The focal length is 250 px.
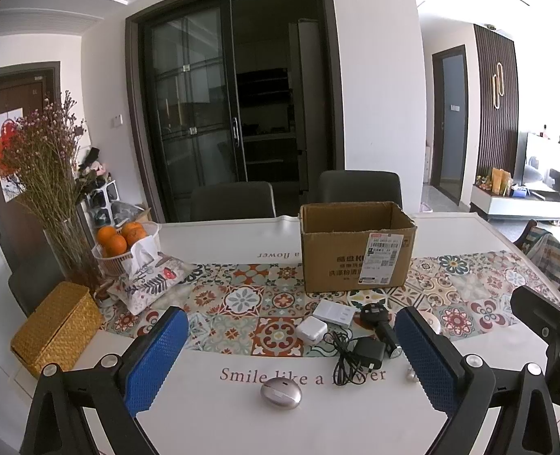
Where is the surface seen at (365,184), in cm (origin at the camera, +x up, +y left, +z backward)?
(19.1, -37.0, -103.1)

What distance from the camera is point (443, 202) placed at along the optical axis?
284.5 cm

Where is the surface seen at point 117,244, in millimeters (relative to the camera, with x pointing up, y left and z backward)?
(-46, 488, -635)

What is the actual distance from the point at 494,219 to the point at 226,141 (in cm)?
289.7

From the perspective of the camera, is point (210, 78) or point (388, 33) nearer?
point (388, 33)

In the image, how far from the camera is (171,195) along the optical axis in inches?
78.15

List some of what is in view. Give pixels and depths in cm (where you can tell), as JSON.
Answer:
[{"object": "open cardboard box", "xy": [355, 246], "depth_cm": 46.9}, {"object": "floral tissue pouch", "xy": [148, 283], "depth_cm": 53.9}, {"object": "woven yellow box", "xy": [56, 333]}, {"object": "silver oval mouse", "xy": [281, 393], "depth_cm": 30.5}]

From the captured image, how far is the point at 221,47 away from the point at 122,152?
1.153 metres

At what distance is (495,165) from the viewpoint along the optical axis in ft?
6.840

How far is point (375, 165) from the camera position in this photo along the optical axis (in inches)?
63.54

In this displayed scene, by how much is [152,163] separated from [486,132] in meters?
3.419

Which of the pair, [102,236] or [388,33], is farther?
[388,33]

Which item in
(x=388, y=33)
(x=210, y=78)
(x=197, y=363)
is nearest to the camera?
(x=197, y=363)

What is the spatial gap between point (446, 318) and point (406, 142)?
1.454 meters

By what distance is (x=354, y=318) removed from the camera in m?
0.459

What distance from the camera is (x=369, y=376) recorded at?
33.6 cm

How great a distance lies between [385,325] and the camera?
0.396 meters

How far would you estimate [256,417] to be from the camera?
11.60 inches
